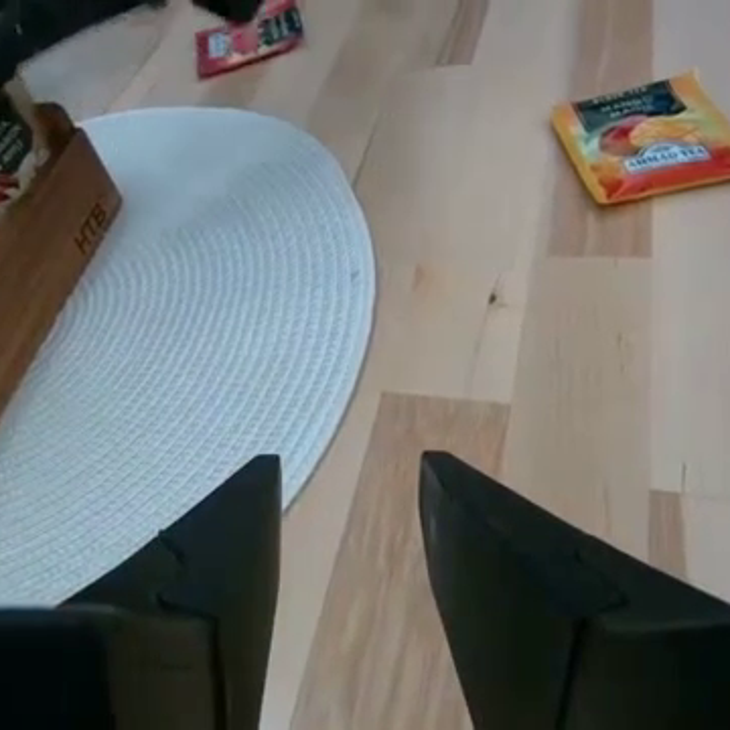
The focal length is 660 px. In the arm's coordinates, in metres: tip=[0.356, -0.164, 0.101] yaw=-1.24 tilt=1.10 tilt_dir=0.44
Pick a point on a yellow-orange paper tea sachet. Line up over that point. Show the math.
Yellow-orange paper tea sachet: at (651, 142)
Where the gripper would land: (410, 691)
Error right in the picture ~ 0.136 m
Error up in the picture ~ 0.214 m
Picture right, in the arm's axes = (cos(yaw), sin(yaw)) = (cos(-1.24), sin(-1.24)) = (0.325, -0.946)
Picture up, in the arm's axes = (-sin(yaw), cos(yaw)) = (0.946, 0.325)
Move = error right * picture right + error up * picture up = 0.136 * (0.325, -0.946) + 0.214 * (0.946, 0.325) = (0.247, -0.059) m
Goal = tip + move = (0.356, -0.164) + (0.247, -0.059) = (0.603, -0.223) m
Length of the move = sqrt(0.247**2 + (-0.059)**2) = 0.254 m
Lined up to begin with (within 0.02 m)? 0.254 >= 0.02, so no
